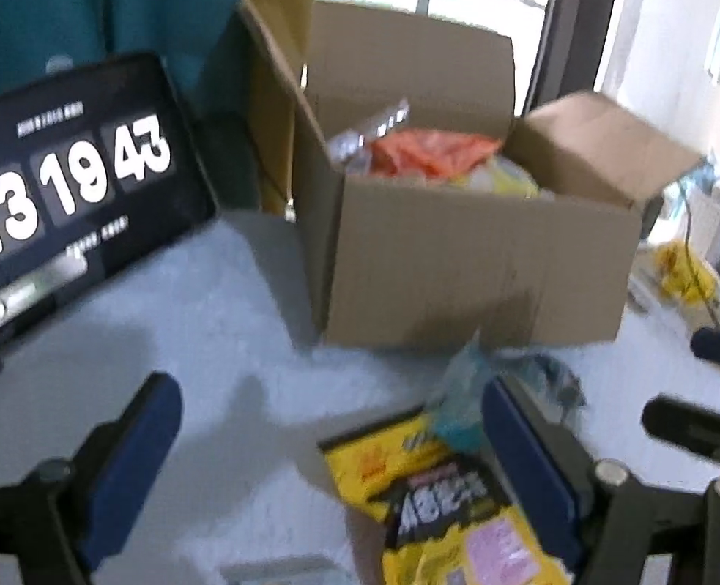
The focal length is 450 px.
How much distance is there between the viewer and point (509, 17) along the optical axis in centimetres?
176.0

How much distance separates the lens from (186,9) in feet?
1.003

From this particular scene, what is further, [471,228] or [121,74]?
[121,74]

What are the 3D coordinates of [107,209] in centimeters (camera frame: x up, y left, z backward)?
(6.4, 20.1, -31.3)

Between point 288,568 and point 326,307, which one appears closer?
point 288,568

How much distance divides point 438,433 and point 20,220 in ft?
1.044

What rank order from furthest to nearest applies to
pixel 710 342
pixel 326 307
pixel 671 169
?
pixel 671 169, pixel 326 307, pixel 710 342

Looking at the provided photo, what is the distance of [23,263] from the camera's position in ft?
0.840

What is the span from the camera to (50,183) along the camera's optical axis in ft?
0.887

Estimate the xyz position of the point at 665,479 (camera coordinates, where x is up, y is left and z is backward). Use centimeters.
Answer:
(-14.7, -23.7, -26.5)

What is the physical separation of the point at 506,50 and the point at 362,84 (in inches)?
7.99

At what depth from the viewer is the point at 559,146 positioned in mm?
436

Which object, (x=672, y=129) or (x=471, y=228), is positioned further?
(x=672, y=129)

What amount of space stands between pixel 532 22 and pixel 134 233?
7.179 ft

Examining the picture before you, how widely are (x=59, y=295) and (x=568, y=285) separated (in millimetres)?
385

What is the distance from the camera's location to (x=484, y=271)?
294 mm

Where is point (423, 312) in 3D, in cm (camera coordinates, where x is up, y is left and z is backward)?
(-1.3, -4.2, -29.3)

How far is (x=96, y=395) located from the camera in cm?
24.5

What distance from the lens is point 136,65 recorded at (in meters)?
0.322

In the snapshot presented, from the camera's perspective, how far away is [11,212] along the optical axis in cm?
24.6

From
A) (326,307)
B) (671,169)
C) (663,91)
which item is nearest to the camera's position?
(326,307)

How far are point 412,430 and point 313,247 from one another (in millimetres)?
162

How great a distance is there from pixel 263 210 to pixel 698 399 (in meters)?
0.509
